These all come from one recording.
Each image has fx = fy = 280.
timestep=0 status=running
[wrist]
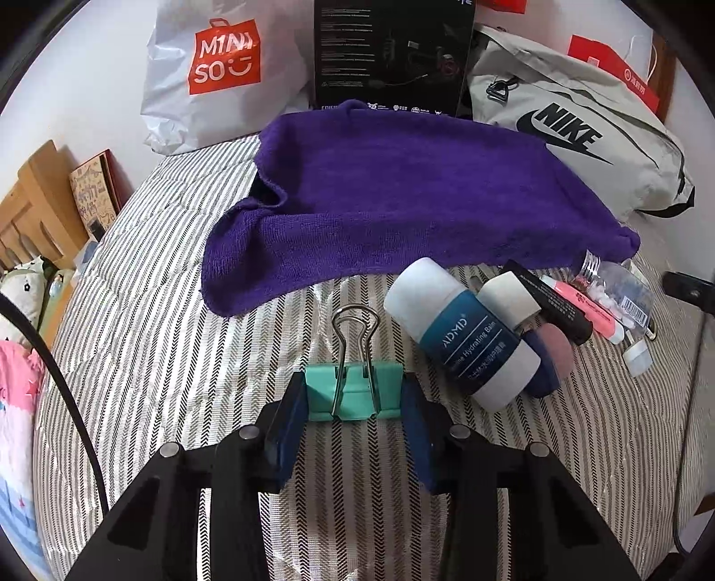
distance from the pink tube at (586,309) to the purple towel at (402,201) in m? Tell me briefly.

Close to 0.159 m.

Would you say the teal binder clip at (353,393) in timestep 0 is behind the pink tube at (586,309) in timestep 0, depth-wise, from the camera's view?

no

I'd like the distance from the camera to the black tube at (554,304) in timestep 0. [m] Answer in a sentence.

That's 0.141 m.

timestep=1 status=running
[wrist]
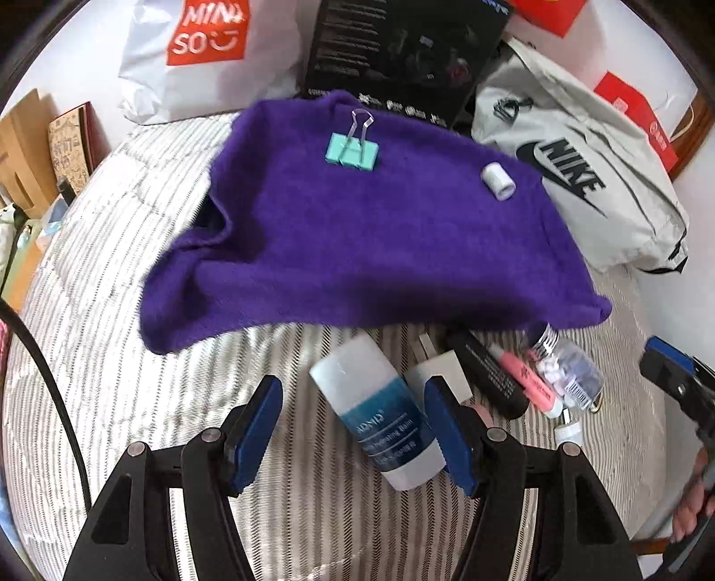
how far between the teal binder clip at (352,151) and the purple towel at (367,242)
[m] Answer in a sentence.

My estimate is 0.097 m.

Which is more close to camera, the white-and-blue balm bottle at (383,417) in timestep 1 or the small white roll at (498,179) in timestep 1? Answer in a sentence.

The white-and-blue balm bottle is closer.

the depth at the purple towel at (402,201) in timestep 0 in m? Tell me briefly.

About 0.196 m.

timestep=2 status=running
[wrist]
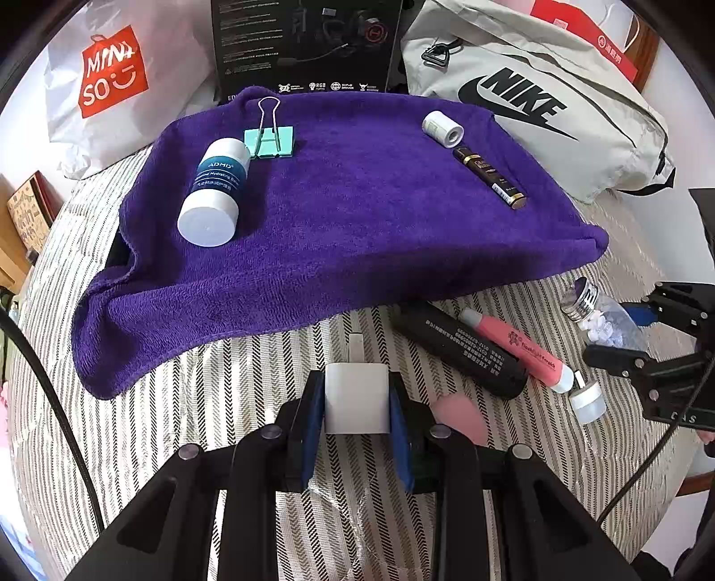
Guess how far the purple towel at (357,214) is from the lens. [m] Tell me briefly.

Somewhere near 0.169 m.

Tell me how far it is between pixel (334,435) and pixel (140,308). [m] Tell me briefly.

Around 0.107 m, point to point.

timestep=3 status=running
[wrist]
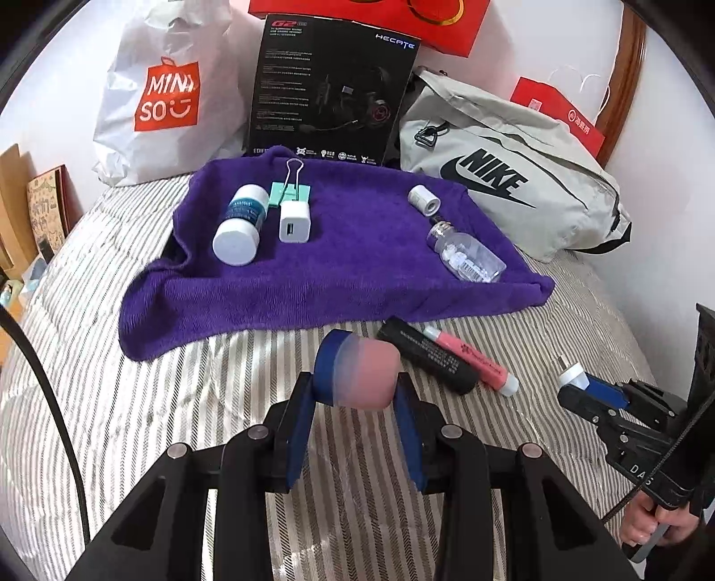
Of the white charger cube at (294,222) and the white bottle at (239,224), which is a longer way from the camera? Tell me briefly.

The white charger cube, I'd say.

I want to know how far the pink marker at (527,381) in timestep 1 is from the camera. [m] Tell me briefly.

Approximately 0.158 m.

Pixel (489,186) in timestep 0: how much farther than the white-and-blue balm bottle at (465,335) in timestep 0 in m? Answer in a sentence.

Pixel (489,186) in timestep 0 is farther by 0.113 m.

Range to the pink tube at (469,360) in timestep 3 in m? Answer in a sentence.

It's about 0.187 m away.

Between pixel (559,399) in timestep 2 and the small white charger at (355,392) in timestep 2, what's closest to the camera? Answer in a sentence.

The nearer one is the small white charger at (355,392) in timestep 2.

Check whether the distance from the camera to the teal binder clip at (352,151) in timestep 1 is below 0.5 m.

yes

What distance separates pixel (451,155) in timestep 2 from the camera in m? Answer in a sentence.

It's roughly 0.217 m from the lens.

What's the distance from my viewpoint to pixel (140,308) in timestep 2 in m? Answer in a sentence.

I'd say 0.097 m.

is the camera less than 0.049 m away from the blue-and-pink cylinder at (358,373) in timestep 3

no

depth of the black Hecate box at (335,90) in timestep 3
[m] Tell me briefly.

Roughly 0.285 m from the viewpoint.

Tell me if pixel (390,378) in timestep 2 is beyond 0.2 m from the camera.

no

